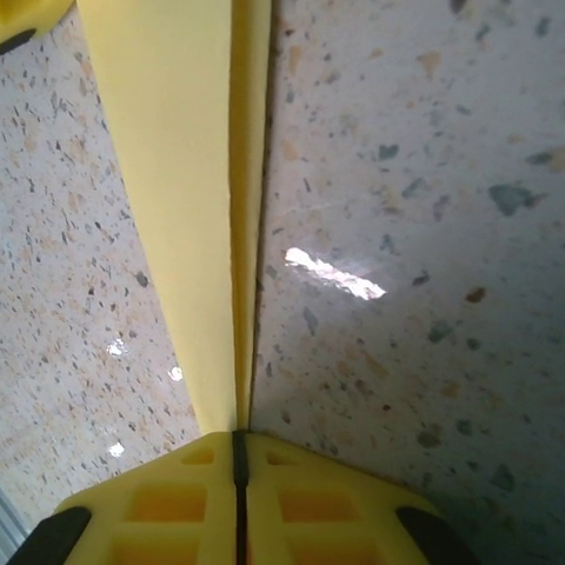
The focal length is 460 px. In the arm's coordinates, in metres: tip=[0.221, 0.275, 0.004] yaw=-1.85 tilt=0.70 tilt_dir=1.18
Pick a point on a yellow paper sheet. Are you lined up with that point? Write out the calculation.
Yellow paper sheet: pixel (183, 93)
Going straight down, the gripper lands at: (246, 455)
Gap right in the image ≈ -0.010 m
Gap up in the image ≈ 0.068 m
Image right, in the arm's axes = (cos(yaw), sin(yaw)) = (cos(-1.85), sin(-1.85)) = (-0.276, -0.961)
Image up, in the arm's axes = (-sin(yaw), cos(yaw)) = (0.961, -0.276)
Move = gap right × image right + gap up × image up = -0.010 × (-0.276, -0.961) + 0.068 × (0.961, -0.276) = (0.068, -0.009) m
Goal = tip + move = (0.221, 0.275) + (0.068, -0.009) = (0.289, 0.266) m
Distance to move = √(0.068² + (-0.009)²) = 0.069 m
Lined up (within 0.02 m)? 0.069 ≥ 0.02, so no
